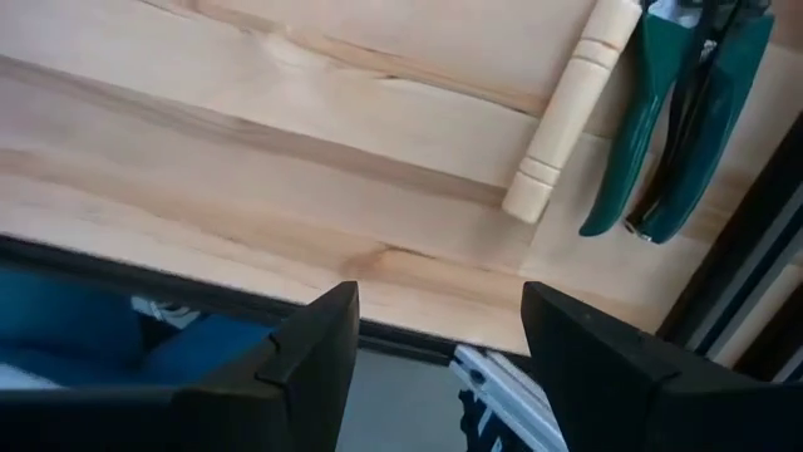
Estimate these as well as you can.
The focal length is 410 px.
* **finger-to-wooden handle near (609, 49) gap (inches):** 4.9
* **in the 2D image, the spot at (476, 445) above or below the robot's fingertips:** below
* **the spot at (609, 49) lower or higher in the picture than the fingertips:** higher
